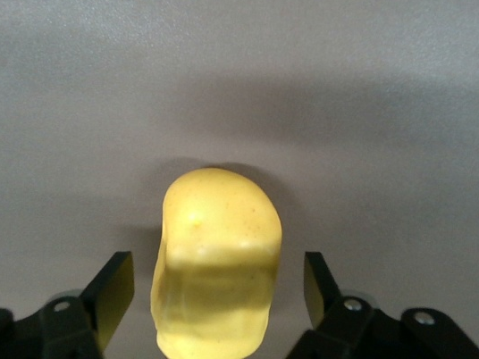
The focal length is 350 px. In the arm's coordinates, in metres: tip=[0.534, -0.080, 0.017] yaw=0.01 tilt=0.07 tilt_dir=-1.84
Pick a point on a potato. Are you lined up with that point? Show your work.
Potato: pixel (217, 262)
Going straight down, the gripper lands at: (218, 279)
Gap right in the image ≈ 0.002 m
Gap up in the image ≈ 0.024 m
Image right, in the arm's axes = (cos(yaw), sin(yaw)) = (cos(0.01), sin(0.01)) = (1.000, 0.010)
Image up, in the arm's axes = (-sin(yaw), cos(yaw)) = (-0.010, 1.000)
Move = gap right × image right + gap up × image up = 0.002 × (1.000, 0.010) + 0.024 × (-0.010, 1.000) = (0.002, 0.024) m
New position = tip + move = (0.534, -0.080) + (0.002, 0.024) = (0.536, -0.056) m
Distance to move = √(0.002² + 0.024²) = 0.024 m
Lined up (within 0.02 m)? 0.024 ≥ 0.02, so no
